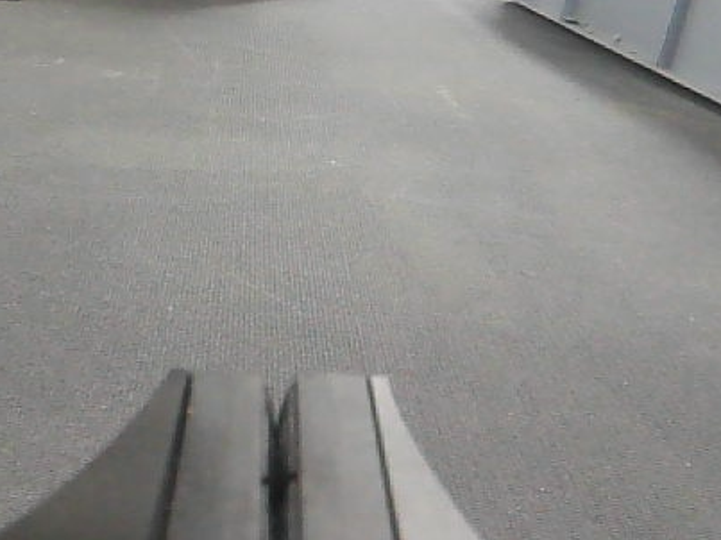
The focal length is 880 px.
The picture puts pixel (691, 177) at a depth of 69.0cm.
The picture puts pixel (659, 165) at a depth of 70.2cm.
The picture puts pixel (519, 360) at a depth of 41.1cm.
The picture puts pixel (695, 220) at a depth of 60.8cm.
